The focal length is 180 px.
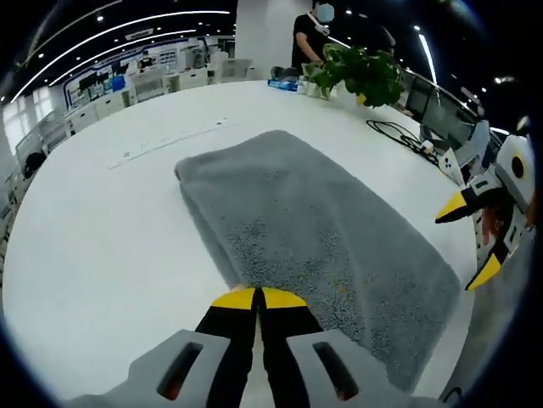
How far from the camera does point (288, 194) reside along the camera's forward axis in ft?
0.578

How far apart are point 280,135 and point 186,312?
0.257 m

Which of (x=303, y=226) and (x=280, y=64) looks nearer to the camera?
(x=303, y=226)

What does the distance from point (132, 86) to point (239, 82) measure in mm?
1894

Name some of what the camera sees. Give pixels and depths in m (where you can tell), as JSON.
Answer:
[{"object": "towel", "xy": [323, 229], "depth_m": 0.151}, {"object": "potted plant", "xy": [355, 75], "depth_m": 0.423}, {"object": "black cable", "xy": [394, 136]}]

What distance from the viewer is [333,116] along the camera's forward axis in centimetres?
47.0

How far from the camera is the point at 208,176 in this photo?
188 millimetres

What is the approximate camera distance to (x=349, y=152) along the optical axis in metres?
0.306

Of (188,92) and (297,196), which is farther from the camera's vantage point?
(188,92)

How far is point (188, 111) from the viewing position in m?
0.414

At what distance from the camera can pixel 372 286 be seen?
116mm

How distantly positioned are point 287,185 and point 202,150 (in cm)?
16.1

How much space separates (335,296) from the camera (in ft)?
0.367

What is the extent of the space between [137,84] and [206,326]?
2676mm

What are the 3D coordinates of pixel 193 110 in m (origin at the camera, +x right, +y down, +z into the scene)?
(-0.199, -0.265, 0.417)

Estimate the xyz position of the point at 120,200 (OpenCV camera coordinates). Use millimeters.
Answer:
(-190, -9, 179)

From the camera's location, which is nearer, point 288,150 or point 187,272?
point 187,272

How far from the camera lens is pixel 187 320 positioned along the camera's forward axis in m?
0.106
